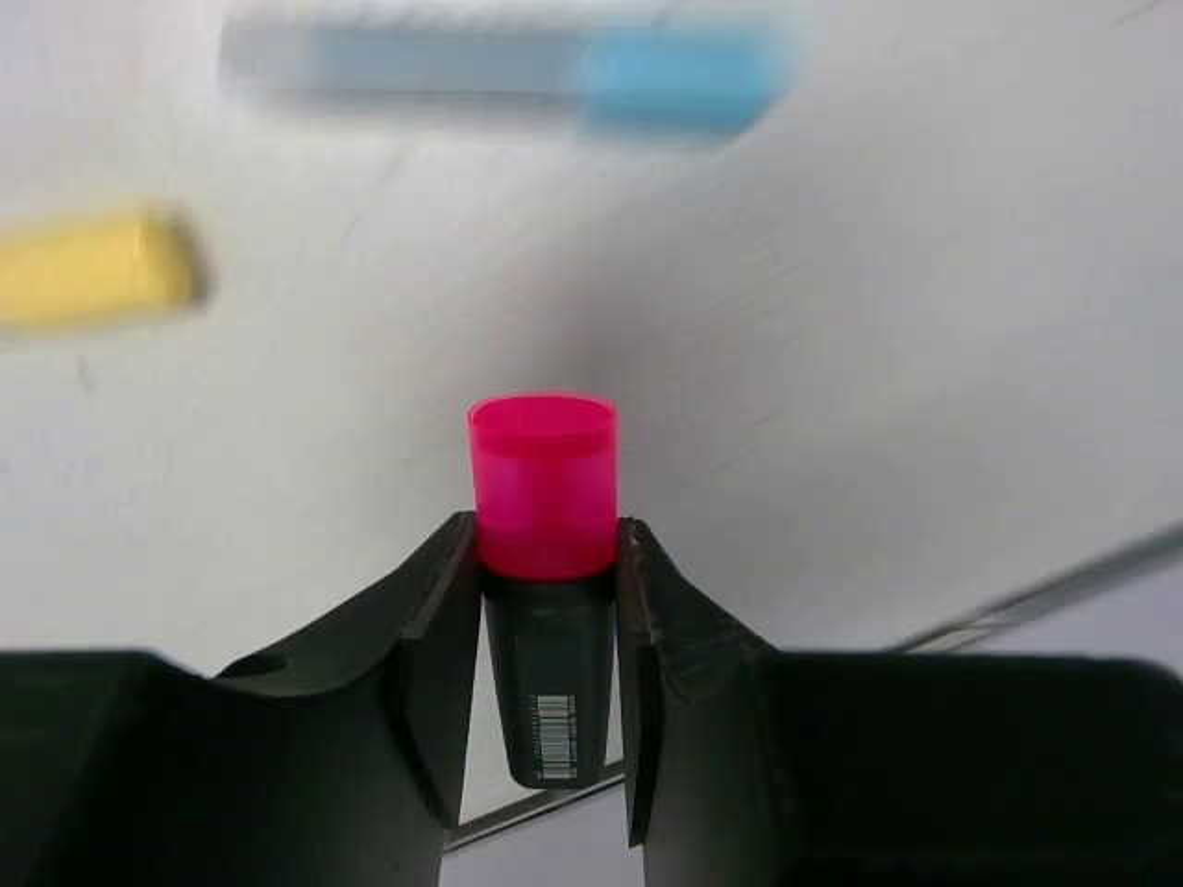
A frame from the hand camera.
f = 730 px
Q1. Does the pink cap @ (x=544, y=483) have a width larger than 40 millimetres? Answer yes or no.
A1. no

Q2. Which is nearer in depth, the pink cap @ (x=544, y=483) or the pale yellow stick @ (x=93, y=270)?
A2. pink cap

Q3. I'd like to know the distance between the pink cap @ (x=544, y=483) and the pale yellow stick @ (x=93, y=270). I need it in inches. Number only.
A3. 5.0

